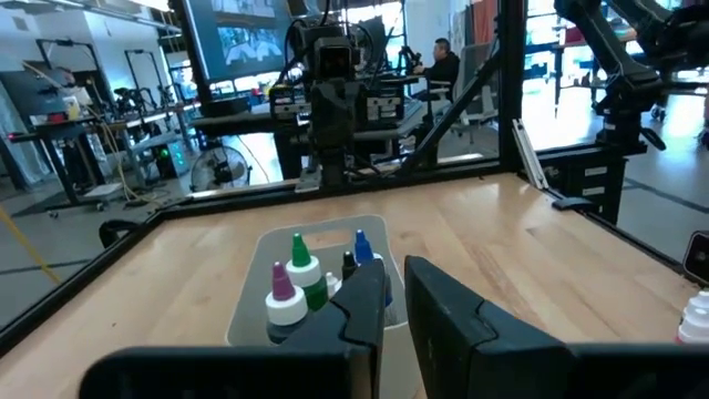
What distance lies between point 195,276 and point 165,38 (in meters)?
5.149

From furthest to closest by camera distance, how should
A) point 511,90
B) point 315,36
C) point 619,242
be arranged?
1. point 511,90
2. point 315,36
3. point 619,242

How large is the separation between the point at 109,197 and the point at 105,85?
55.22 inches

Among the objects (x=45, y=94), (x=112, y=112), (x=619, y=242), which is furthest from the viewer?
(x=112, y=112)

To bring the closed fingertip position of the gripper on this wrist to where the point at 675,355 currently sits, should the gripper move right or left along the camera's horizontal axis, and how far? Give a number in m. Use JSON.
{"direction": "right", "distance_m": 0.021}

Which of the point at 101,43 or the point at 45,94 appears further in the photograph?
the point at 101,43

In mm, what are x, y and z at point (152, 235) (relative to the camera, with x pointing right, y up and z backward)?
(-382, -60, -664)

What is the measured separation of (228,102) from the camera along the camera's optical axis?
1.200 m

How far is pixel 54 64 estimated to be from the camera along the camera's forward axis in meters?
4.108

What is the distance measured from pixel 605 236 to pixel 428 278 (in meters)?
0.455

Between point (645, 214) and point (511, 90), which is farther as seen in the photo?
point (645, 214)

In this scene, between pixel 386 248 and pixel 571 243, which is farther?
pixel 571 243

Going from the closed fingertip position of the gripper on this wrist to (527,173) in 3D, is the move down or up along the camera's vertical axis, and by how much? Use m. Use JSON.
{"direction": "up", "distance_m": 0.074}

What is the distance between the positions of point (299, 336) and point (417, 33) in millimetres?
4198

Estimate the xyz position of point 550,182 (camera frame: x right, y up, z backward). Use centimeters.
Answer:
(39.5, 4.3, -73.3)

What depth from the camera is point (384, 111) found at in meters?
0.506

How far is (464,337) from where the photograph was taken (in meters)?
0.062

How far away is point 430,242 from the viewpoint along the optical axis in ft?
1.619

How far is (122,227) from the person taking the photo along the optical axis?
26.13 inches

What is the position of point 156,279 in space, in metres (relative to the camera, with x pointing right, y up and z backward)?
(-0.283, -0.108, -0.503)

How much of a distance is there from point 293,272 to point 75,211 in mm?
4673

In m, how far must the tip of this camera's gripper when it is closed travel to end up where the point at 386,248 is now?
0.272

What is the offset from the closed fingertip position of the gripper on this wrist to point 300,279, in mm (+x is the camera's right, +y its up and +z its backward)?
(-52, -38, -159)

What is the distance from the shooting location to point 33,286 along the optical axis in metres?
2.384

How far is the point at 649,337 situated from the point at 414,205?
15.03 inches

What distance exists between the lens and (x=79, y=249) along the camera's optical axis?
285.1cm

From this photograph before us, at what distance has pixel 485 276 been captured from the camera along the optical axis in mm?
401
